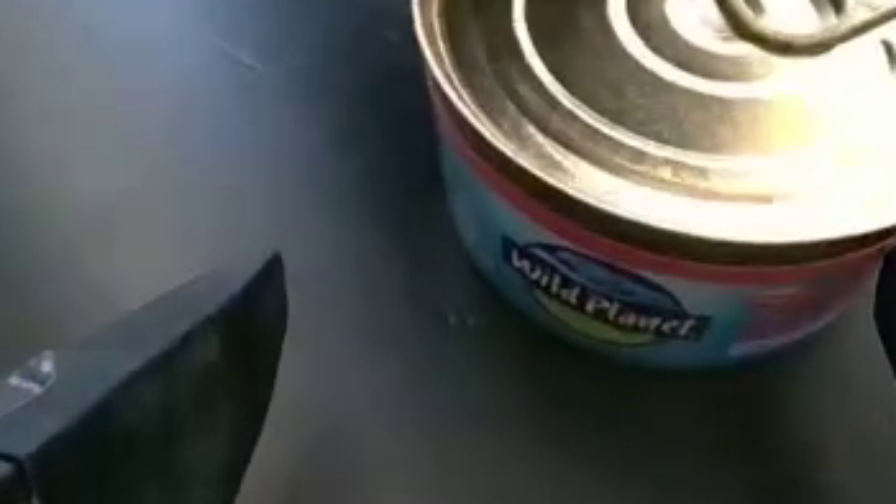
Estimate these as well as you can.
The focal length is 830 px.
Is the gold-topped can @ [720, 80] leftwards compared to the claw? No.
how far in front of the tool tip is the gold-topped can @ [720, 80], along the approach About 8 mm.
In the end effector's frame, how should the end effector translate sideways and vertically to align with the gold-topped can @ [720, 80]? 15 mm to the right, then 27 mm up.
